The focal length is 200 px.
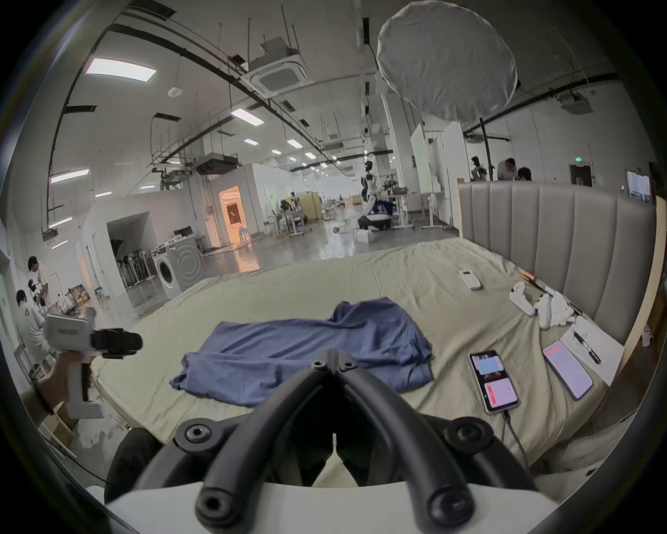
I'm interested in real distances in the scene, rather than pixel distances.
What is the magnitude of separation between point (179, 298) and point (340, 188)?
22.302ft

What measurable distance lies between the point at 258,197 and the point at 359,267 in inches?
269.86

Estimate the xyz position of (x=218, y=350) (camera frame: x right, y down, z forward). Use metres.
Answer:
(-0.350, 0.255, 0.501)

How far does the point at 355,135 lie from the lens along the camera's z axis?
663.4 centimetres

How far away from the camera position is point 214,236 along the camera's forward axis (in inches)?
272.43

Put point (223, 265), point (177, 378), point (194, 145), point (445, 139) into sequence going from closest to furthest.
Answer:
1. point (177, 378)
2. point (445, 139)
3. point (223, 265)
4. point (194, 145)

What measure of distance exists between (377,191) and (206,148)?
269.40 inches

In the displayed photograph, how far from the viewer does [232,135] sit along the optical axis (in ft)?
19.432

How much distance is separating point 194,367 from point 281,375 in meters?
0.286

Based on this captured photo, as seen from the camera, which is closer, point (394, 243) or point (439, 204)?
point (394, 243)

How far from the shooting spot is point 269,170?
7.014m

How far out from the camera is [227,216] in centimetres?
690.5

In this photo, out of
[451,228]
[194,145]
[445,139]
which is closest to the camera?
[445,139]

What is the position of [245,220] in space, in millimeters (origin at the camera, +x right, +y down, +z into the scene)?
(-3350, -1778, 6927)

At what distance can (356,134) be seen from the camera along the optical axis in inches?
260.33

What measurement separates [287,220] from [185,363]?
6.290 metres

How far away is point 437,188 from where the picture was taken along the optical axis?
3.227 meters

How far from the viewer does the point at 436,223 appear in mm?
3889

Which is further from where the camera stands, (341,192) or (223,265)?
(341,192)

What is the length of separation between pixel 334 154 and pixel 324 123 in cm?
145.0

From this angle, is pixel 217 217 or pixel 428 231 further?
pixel 217 217

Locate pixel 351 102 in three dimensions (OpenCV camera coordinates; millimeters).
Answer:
(669, -6194, 5716)

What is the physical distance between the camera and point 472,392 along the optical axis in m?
0.254
